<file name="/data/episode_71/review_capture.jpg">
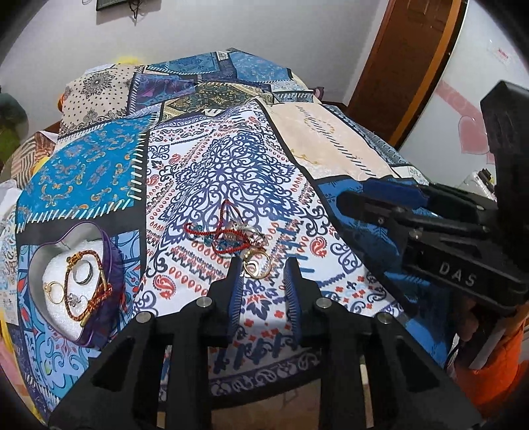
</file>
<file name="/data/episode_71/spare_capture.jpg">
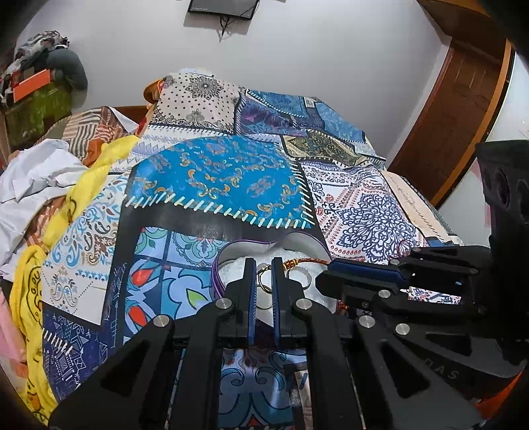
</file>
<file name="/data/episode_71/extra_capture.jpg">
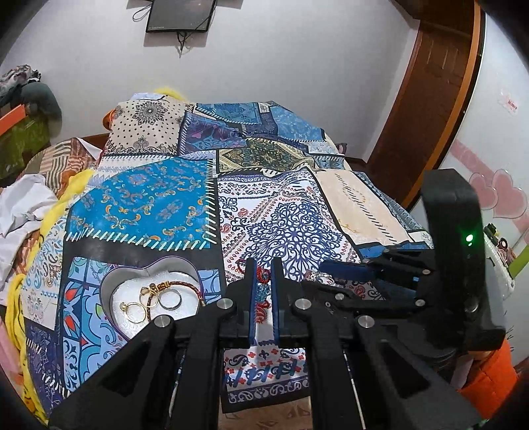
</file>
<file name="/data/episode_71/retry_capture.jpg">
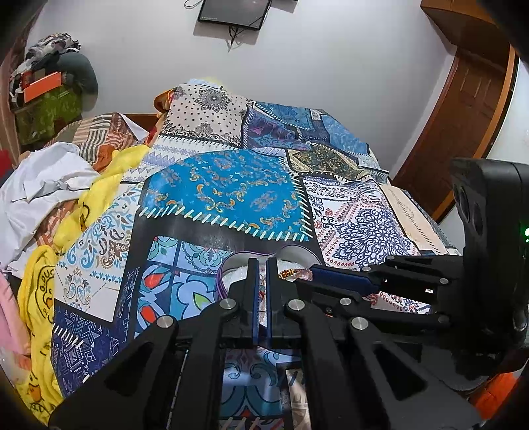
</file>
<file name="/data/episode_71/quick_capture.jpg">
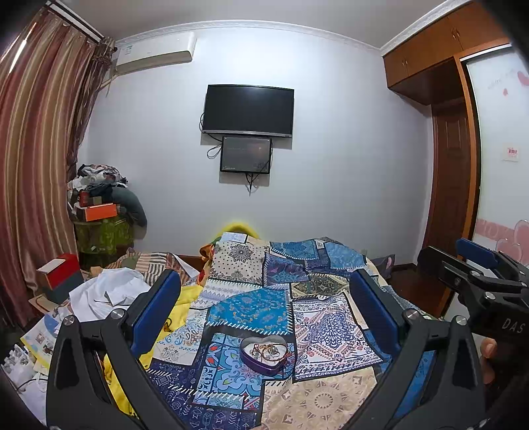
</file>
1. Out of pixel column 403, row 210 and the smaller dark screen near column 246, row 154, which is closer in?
the smaller dark screen near column 246, row 154
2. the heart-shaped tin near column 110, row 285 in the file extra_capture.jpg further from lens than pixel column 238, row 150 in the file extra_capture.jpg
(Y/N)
N
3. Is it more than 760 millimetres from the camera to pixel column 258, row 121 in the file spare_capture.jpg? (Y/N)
N
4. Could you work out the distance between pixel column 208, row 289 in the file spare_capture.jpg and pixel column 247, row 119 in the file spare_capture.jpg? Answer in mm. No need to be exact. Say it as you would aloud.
five hundred fifteen millimetres
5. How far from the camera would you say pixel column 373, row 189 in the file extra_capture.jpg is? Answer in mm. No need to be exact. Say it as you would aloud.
four hundred four millimetres
